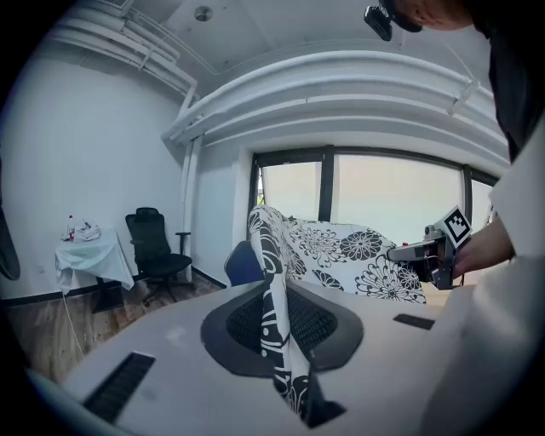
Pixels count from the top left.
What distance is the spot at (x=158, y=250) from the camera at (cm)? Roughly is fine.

107 cm

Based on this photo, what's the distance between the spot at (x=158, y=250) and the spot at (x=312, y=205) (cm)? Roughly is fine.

169 cm

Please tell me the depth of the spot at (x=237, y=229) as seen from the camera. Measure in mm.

1277 mm

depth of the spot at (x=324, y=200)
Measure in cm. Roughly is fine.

103 cm

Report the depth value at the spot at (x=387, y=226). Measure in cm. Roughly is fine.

96 cm

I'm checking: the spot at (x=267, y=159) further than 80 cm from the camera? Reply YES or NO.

YES

